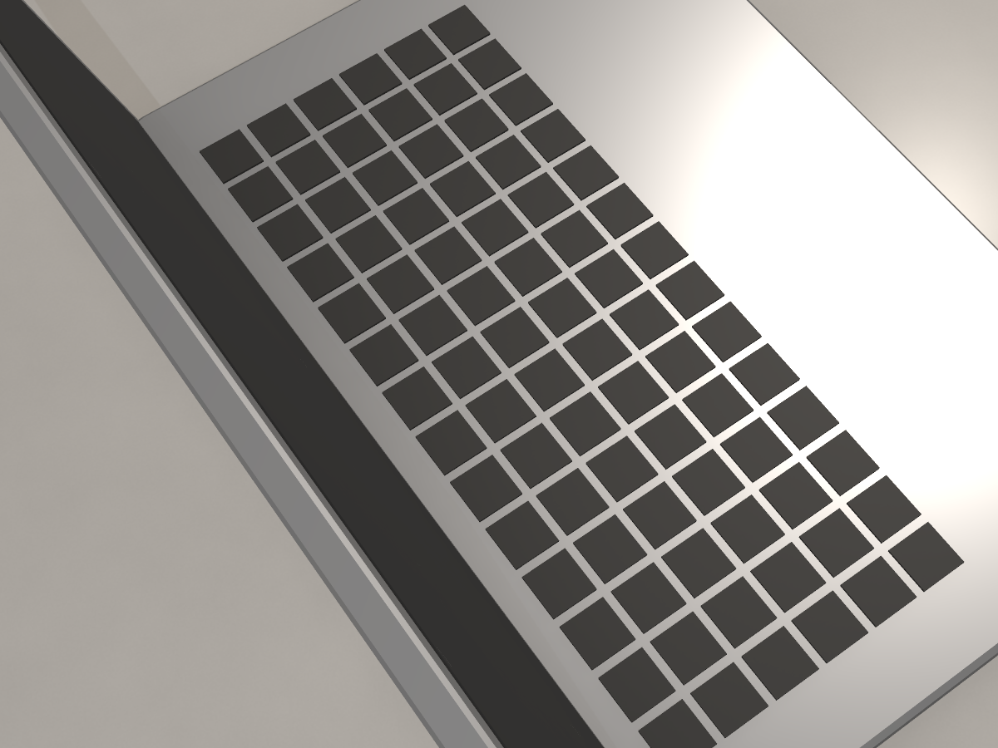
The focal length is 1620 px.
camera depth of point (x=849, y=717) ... 46.5 centimetres
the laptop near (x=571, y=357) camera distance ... 52.0 centimetres
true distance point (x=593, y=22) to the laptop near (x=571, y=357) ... 13.7 centimetres
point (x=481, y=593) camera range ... 45.2 centimetres
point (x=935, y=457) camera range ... 50.3 centimetres
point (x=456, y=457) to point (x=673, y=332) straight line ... 8.3 centimetres
